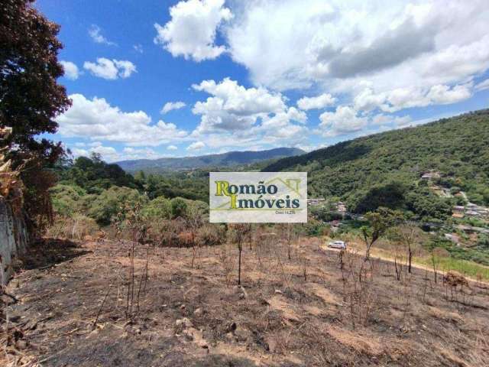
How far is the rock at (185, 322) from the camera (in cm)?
252.1
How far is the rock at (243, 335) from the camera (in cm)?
253.7
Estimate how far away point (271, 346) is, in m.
2.424
